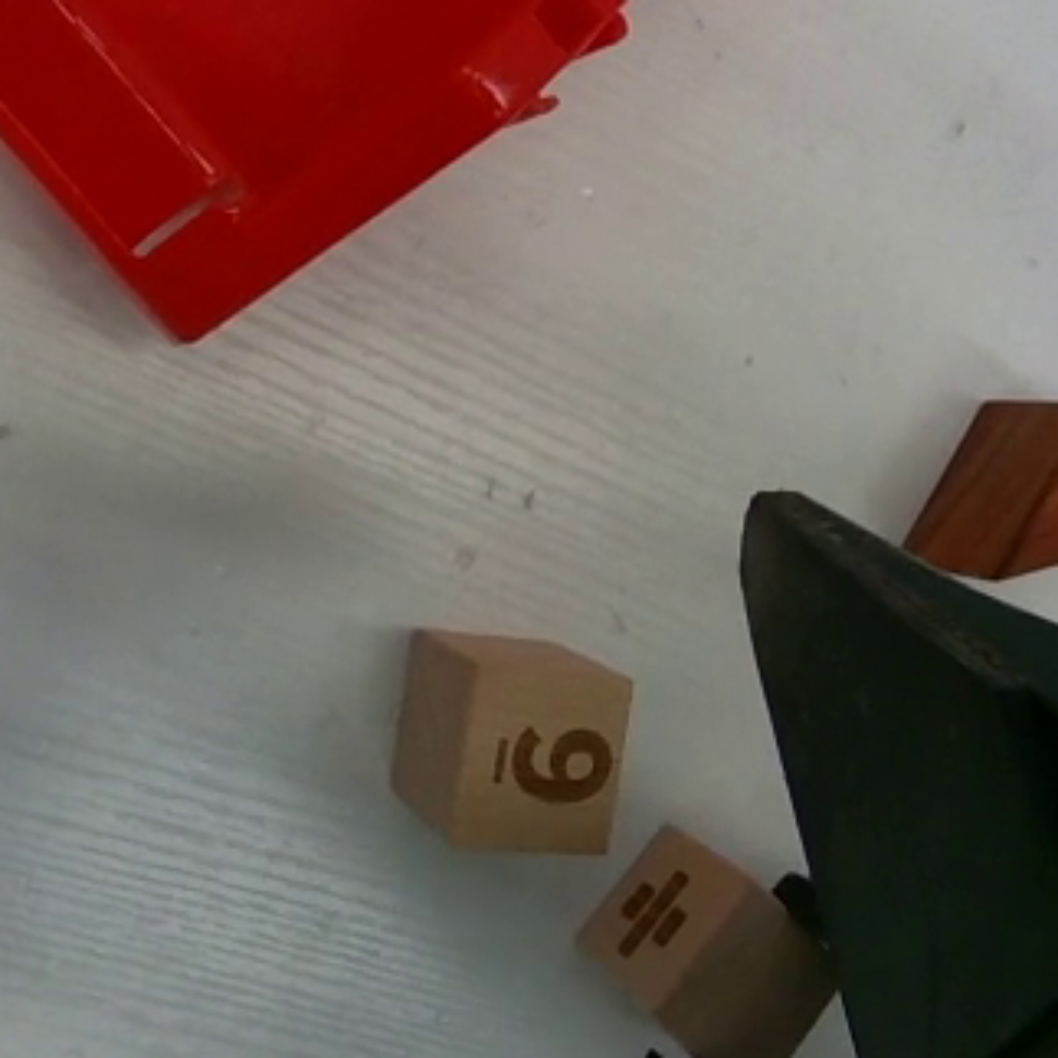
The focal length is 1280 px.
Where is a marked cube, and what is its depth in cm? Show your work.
Pixel: (515, 722)
Edge pixels: (401, 730), (619, 759)
Size in the image = √((619 - 401)² + (759 - 730)²) = 220 px
Physical size ≈ 3.8 cm
Depth = focal length · physical size / size in the image = 1280 · 3.8 / 220 = 22.1 cm
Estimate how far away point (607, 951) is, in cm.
23.3
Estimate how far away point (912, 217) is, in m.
0.268
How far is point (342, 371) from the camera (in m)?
0.227
